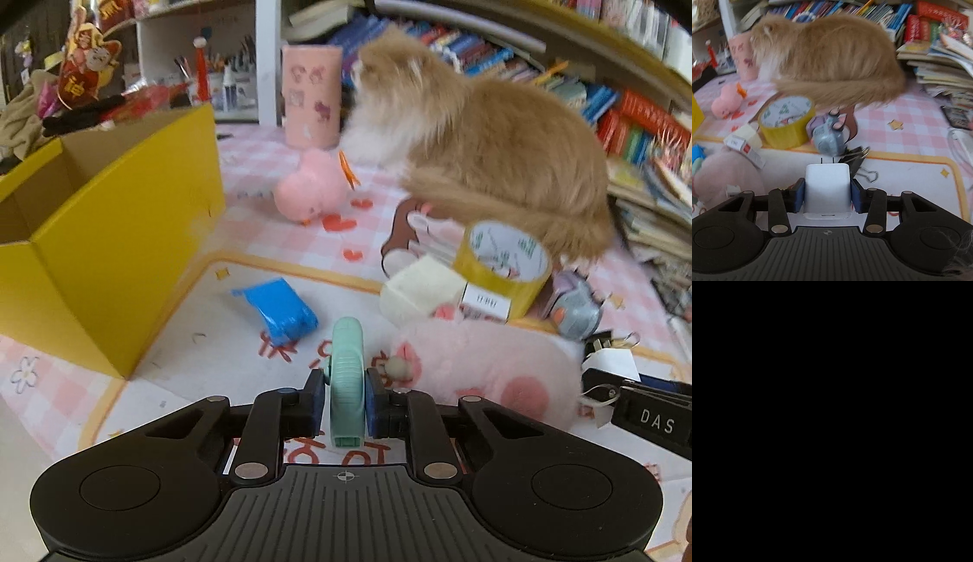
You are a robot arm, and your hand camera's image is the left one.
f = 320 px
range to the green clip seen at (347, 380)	13.1 centimetres.
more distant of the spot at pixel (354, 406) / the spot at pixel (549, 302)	The spot at pixel (549, 302).
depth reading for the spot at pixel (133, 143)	26.9 centimetres.
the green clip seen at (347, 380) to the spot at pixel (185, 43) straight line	100.4 centimetres.
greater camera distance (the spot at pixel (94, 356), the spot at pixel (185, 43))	The spot at pixel (185, 43).
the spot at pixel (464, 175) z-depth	33.5 centimetres.
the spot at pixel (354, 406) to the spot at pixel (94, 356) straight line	16.7 centimetres.
